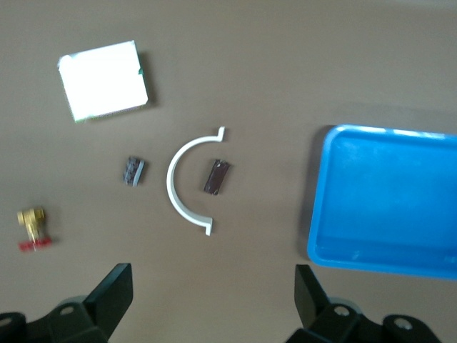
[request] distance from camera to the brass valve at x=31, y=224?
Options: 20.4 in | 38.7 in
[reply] 20.4 in
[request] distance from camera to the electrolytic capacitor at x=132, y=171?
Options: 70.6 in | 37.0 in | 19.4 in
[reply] 19.4 in
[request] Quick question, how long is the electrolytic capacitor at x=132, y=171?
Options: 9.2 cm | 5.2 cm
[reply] 5.2 cm
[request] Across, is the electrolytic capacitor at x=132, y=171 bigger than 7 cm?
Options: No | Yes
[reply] No
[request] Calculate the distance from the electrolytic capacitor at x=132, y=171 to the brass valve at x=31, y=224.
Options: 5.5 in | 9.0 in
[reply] 9.0 in
